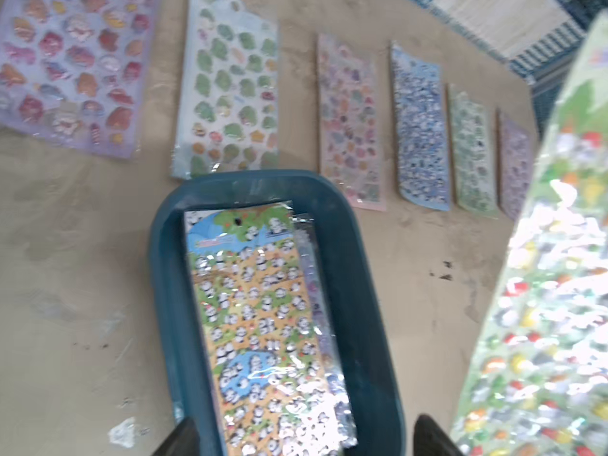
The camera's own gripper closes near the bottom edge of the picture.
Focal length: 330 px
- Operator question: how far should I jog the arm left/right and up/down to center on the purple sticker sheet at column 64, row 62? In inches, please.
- left by 7.1 inches and up by 3.6 inches
